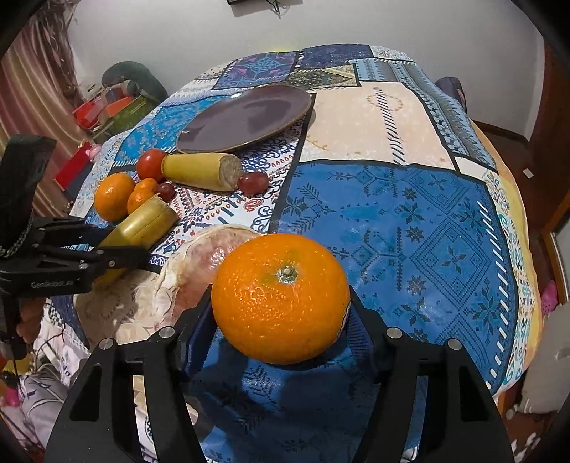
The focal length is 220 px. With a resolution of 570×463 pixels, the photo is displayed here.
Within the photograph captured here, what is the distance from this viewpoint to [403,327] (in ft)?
0.350

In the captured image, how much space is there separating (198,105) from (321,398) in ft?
1.880

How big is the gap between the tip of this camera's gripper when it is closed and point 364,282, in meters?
0.054

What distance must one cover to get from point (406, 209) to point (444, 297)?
0.073 m

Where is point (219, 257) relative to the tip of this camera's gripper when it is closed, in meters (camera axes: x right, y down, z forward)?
(-0.040, -0.022, 0.012)

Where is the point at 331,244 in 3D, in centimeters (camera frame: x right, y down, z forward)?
(3.7, 0.6, 15.0)

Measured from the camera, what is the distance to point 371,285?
12.8 centimetres

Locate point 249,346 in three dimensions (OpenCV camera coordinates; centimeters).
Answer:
(-1.2, 4.4, 8.0)

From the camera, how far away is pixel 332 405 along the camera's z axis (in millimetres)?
86

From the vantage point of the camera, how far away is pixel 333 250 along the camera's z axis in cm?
14.7

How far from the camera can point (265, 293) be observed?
8.2 centimetres

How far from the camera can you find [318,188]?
0.595ft

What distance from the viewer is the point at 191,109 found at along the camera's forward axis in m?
0.424

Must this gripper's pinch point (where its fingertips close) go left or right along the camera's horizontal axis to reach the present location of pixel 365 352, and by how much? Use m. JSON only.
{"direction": "right", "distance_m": 0.032}

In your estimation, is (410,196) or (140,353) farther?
(410,196)

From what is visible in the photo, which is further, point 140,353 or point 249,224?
point 249,224

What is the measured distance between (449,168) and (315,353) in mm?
208

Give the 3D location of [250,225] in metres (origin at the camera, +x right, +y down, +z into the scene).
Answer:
(-0.021, -0.008, 0.170)

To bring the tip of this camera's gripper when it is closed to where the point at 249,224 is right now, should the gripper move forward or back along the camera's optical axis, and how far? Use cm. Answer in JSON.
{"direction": "forward", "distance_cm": 4.2}

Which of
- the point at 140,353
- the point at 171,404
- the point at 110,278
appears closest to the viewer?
the point at 171,404

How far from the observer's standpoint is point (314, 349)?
0.080 m

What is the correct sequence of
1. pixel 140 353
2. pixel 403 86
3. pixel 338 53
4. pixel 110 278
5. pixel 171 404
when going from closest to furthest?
pixel 171 404 → pixel 140 353 → pixel 110 278 → pixel 403 86 → pixel 338 53

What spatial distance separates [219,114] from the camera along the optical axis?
0.309 meters

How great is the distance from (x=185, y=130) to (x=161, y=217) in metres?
0.190

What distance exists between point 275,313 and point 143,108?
5.886 ft

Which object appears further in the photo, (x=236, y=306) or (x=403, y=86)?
(x=403, y=86)

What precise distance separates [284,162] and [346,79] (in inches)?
12.69
